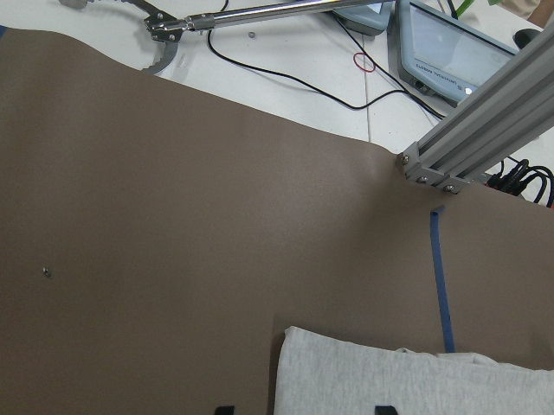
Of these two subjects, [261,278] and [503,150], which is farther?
[503,150]

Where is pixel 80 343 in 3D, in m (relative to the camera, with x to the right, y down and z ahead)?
(-0.114, 0.078, 0.234)

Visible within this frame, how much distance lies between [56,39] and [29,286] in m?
0.20

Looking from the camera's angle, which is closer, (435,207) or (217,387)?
(217,387)

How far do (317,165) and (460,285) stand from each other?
17.1 cm

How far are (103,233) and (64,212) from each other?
28 millimetres

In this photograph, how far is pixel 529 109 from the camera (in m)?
0.31

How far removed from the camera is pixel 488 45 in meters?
0.79

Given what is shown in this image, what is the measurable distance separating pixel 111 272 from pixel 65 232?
4.0 centimetres

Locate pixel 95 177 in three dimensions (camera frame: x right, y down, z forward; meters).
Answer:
(-0.128, -0.023, 0.283)

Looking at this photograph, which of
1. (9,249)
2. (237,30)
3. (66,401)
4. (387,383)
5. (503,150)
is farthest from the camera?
(237,30)

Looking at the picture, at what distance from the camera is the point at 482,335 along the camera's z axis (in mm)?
351

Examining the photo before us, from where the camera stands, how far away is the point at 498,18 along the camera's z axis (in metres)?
0.94

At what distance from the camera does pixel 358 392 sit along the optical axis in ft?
0.93

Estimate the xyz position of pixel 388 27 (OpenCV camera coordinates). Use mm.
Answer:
(202, -334, 735)

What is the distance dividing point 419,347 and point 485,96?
209 mm

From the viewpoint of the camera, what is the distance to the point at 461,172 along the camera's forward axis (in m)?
0.39

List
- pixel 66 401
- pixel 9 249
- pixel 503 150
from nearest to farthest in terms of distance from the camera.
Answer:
pixel 66 401, pixel 9 249, pixel 503 150

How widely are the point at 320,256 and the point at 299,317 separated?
55mm

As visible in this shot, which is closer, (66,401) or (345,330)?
(66,401)

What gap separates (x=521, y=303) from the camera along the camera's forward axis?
388 mm

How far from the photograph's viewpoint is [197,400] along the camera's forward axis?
0.799ft

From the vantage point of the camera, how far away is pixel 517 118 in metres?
0.32
